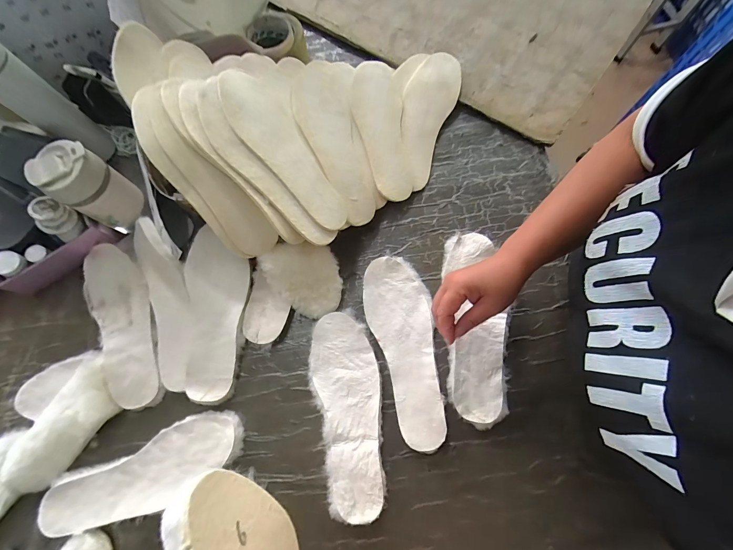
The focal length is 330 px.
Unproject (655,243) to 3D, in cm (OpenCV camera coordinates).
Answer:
(22.0, -2.4, 25.0)

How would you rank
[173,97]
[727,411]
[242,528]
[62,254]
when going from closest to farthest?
[727,411] → [242,528] → [173,97] → [62,254]

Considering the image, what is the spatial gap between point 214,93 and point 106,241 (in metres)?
0.323

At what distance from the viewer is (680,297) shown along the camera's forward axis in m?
0.224

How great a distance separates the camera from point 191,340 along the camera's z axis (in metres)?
0.498

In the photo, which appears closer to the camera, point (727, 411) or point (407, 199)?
point (727, 411)

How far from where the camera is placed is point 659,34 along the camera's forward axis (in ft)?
4.686

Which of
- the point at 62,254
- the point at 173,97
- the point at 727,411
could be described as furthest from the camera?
the point at 62,254

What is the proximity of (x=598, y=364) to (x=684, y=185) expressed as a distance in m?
0.152

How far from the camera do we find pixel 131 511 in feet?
1.448

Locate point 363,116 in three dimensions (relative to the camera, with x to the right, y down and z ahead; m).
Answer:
(-0.005, -0.271, 0.563)

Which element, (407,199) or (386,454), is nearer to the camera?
(386,454)

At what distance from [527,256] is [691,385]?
190mm

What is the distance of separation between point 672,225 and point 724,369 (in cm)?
10.4

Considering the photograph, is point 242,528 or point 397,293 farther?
point 397,293

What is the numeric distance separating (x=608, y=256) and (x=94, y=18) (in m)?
0.782

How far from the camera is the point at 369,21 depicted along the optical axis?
0.642 m

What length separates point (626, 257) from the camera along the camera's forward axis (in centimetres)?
26.7

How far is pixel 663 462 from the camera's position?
223 millimetres

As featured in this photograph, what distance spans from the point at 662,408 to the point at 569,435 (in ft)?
0.842

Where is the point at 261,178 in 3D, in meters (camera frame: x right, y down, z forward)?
(-0.143, -0.132, 0.448)

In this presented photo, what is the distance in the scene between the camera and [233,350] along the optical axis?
1.655 ft

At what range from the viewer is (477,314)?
0.380m
